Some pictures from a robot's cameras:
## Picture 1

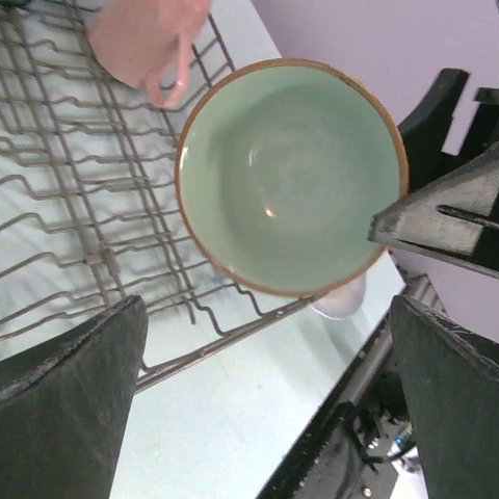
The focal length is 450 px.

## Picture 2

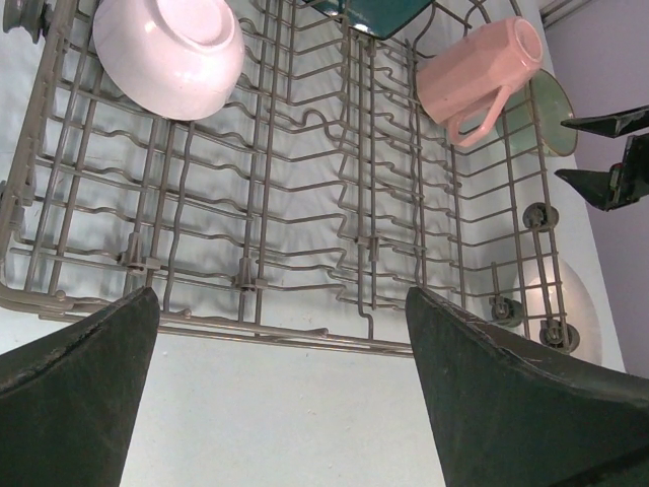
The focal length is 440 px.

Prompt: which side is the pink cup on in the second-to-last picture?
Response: left

